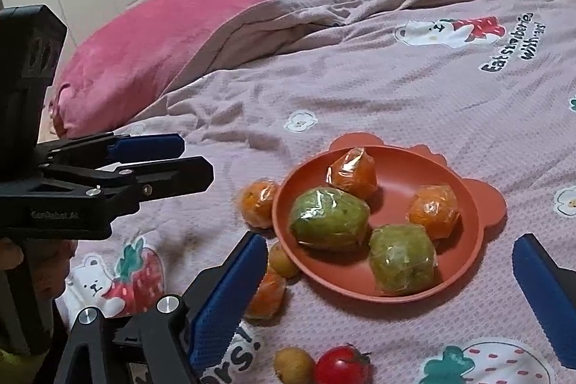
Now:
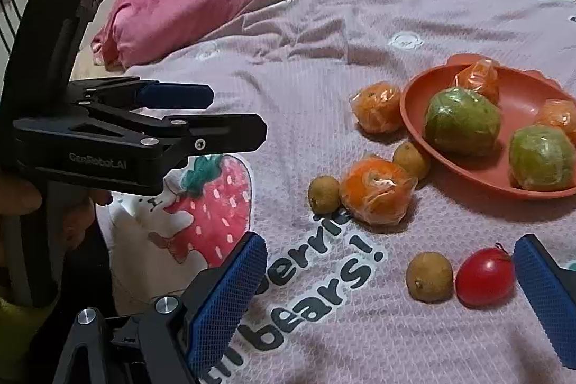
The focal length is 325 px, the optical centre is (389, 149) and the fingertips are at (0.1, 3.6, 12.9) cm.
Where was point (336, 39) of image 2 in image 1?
[239, 123]
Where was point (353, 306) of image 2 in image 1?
out of view
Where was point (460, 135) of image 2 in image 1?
[318, 238]
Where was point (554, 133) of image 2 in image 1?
[410, 234]
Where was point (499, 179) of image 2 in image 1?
[361, 277]
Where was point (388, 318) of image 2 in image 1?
out of view
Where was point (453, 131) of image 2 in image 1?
[311, 236]
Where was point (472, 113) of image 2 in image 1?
[329, 217]
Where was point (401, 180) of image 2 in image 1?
[269, 281]
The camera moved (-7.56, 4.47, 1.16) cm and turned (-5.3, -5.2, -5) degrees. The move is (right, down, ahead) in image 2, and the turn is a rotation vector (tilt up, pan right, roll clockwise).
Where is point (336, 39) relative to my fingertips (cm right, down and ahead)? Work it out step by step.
Match in image 1: (239, 123)
Lens distortion: too large to triangulate
Depth by eye ≈ 33.3 cm
Right of the camera ≈ -5.7 cm
Down from the camera ≈ -11.8 cm
From the fingertips = (right, down, depth) - fingertips = (-5.7, -11.8, 33.3) - (0.1, 3.6, 12.9) = (-5.8, -15.4, 20.4) cm
Between the fingers? no
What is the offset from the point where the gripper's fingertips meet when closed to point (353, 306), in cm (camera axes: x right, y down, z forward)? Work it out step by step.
Match in image 1: out of view, so can't triangulate
Depth by eye ≈ 16.0 cm
Right of the camera ≈ -1.9 cm
Down from the camera ≈ 8.5 cm
From the fingertips = (right, down, depth) - fingertips = (-1.9, 8.5, 16.0) - (0.1, 3.6, 12.9) = (-2.0, 4.9, 3.1) cm
Between the fingers? no
